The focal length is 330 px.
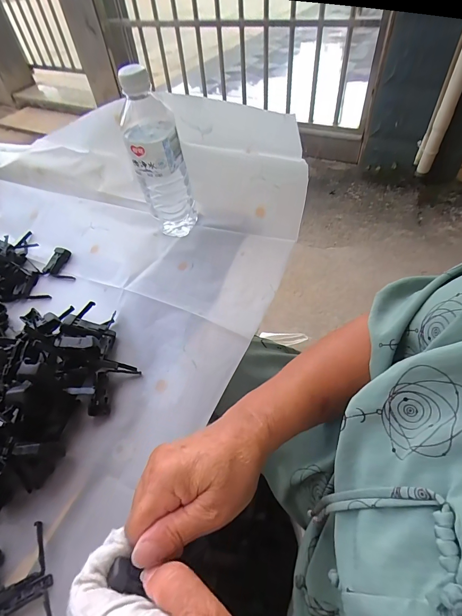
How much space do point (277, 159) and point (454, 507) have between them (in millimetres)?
370

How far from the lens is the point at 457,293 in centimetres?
24.4

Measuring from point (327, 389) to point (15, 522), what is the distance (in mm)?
298

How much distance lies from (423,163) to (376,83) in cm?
42.9

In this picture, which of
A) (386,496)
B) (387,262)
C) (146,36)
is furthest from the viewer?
(146,36)

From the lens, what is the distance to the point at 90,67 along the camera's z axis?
2.047 metres

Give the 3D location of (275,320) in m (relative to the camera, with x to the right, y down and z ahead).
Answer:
(0.140, 0.039, 1.021)

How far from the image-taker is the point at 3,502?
0.944ft

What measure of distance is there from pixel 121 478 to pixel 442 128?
1.463m

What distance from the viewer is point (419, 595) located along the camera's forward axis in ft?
0.547

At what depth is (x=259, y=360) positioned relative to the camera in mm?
438

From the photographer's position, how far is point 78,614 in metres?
0.179

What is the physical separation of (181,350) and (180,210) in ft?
0.825

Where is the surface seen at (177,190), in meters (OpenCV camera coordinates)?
(-0.081, -0.176, 0.491)

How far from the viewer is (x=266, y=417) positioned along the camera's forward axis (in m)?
0.257

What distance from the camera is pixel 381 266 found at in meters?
1.144

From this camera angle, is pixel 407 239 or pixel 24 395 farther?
pixel 407 239

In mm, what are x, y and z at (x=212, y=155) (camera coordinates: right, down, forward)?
(-26, -207, 443)

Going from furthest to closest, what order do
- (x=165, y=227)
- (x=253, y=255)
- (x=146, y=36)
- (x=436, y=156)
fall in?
(x=146, y=36) → (x=436, y=156) → (x=165, y=227) → (x=253, y=255)

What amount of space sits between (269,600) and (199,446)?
35.2 centimetres

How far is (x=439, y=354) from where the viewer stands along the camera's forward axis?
0.664 ft

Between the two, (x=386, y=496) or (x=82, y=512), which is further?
(x=82, y=512)

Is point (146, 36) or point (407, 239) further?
point (146, 36)
